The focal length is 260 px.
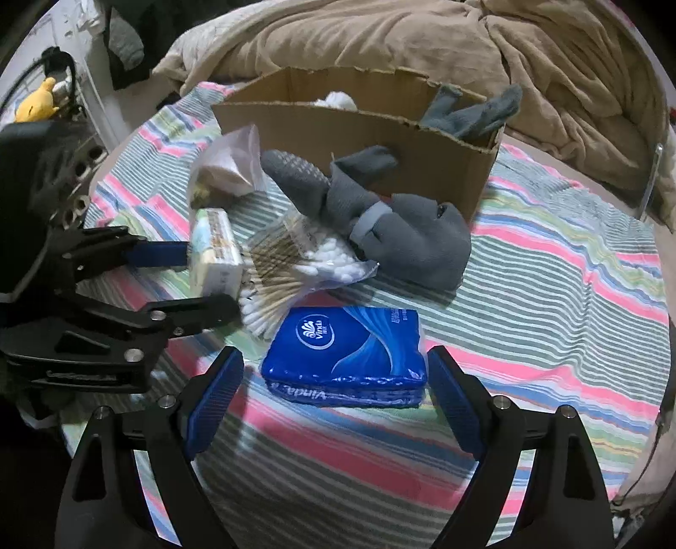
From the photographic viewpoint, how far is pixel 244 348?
13.6cm

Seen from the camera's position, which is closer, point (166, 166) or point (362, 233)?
point (362, 233)

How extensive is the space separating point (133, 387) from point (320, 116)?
0.19 metres

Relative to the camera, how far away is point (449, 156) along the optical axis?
12.9 centimetres

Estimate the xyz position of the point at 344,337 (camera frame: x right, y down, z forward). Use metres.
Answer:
(0.005, 0.029, 0.123)

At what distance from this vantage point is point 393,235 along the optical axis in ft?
0.42

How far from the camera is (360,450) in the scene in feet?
0.28

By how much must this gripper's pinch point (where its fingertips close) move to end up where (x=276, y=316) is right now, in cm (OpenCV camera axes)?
(-3.2, -1.5, 0.7)

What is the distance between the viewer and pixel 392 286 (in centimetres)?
15.3

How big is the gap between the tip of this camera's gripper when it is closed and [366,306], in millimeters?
33

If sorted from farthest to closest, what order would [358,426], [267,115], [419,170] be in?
[267,115], [419,170], [358,426]

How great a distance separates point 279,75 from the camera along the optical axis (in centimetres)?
24.2

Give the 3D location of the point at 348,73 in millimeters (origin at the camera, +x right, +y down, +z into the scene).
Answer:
(16, -221, 220)

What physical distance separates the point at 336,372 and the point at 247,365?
0.05 metres

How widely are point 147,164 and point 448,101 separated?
0.40 metres

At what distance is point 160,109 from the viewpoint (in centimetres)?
121.3

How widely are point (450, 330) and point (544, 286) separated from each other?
79 millimetres

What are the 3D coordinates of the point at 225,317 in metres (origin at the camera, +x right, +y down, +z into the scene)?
(-0.058, 0.022, 0.130)

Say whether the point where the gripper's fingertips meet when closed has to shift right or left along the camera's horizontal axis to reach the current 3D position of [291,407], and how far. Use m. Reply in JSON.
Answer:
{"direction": "left", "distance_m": 0.021}

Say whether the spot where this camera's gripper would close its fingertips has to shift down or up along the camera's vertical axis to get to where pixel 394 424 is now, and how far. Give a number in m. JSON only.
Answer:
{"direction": "down", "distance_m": 0.026}

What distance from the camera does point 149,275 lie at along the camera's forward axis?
15.4 centimetres

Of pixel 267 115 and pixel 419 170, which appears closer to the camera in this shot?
pixel 419 170

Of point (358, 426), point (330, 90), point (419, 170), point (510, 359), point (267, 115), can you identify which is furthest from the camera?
point (330, 90)

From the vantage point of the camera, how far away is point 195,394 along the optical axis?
0.243 feet

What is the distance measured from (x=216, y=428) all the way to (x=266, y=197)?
17.0 centimetres

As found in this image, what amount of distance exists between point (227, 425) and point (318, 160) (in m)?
0.19

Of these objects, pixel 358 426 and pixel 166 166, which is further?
pixel 166 166
